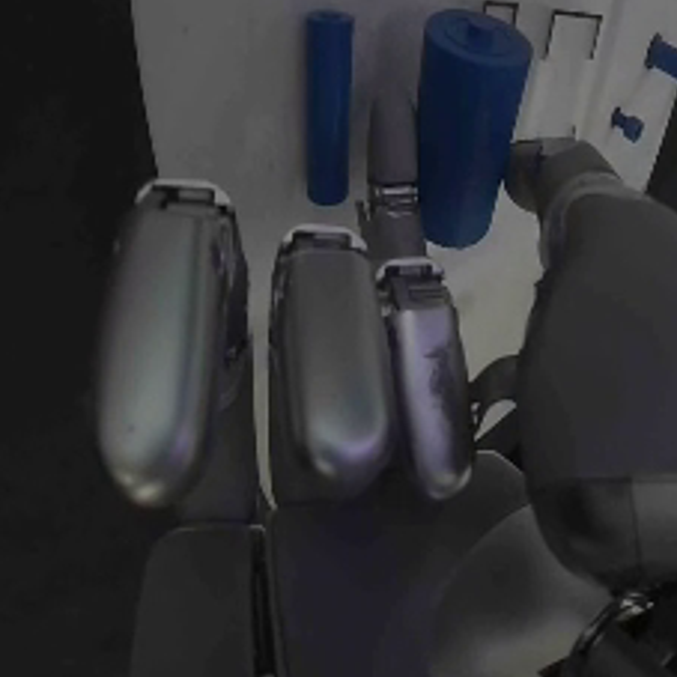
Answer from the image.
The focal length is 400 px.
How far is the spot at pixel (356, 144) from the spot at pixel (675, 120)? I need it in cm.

33.7 centimeters.

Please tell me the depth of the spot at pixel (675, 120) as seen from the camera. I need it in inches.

9.9 inches.

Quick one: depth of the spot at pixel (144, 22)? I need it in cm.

8.9 centimeters.

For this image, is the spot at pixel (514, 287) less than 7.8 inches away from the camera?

No.

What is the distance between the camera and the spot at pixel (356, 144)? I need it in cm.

13.8 centimeters.

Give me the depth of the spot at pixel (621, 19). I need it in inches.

5.9 inches.

